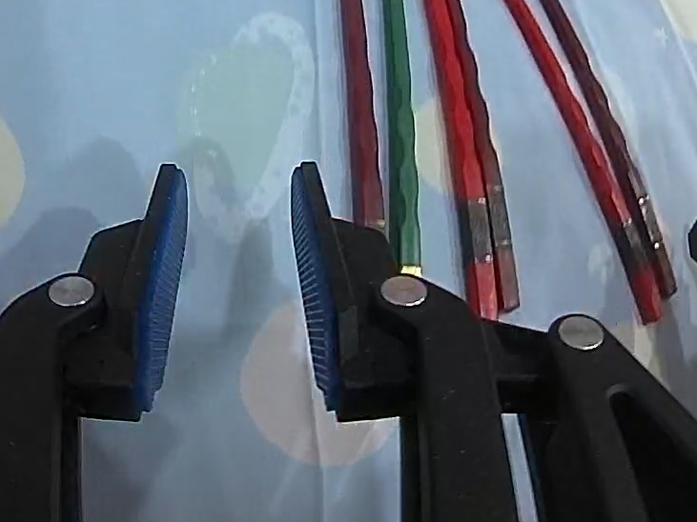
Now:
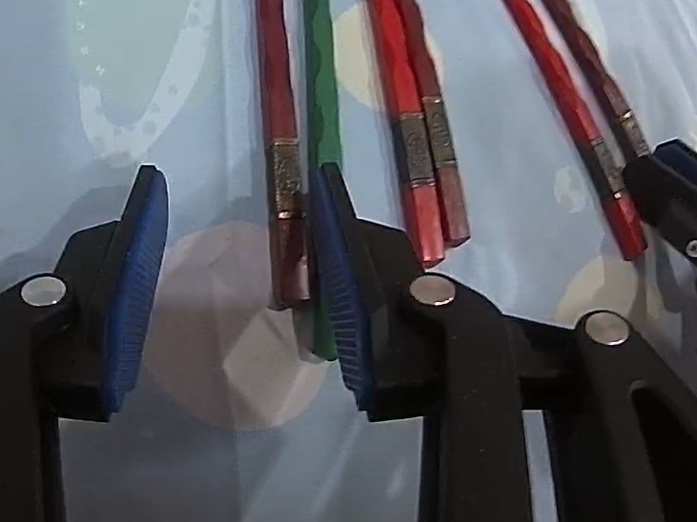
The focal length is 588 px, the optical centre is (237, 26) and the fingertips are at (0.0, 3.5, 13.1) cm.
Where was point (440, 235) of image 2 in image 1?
[496, 304]
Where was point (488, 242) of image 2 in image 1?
[534, 309]
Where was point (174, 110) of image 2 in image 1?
[277, 193]
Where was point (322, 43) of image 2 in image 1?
[406, 135]
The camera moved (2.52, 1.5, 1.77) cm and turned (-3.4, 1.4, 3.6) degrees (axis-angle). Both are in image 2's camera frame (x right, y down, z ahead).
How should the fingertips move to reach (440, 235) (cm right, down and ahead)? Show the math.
Match in image 1: (496, 304)
Lens distortion: too large to triangulate
Depth by eye ≈ 13.1 cm
Right of the camera ≈ 5.0 cm
Down from the camera ≈ 5.1 cm
Offset = (right, down, depth) − fingertips = (5.0, 5.1, 13.1) − (0.0, 3.5, 13.1) = (5.0, 1.6, 0.0) cm
If I closed now, would that point be between the fingertips? no
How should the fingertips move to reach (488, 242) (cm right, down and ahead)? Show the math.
Match in image 1: (534, 309)
Lens distortion: too large to triangulate
Depth by eye ≈ 13.5 cm
Right of the camera ≈ 6.5 cm
Down from the camera ≈ 5.6 cm
Offset = (right, down, depth) − fingertips = (6.5, 5.6, 13.5) − (0.0, 3.5, 13.1) = (6.5, 2.1, 0.4) cm
If I closed now, would that point be between the fingertips? no
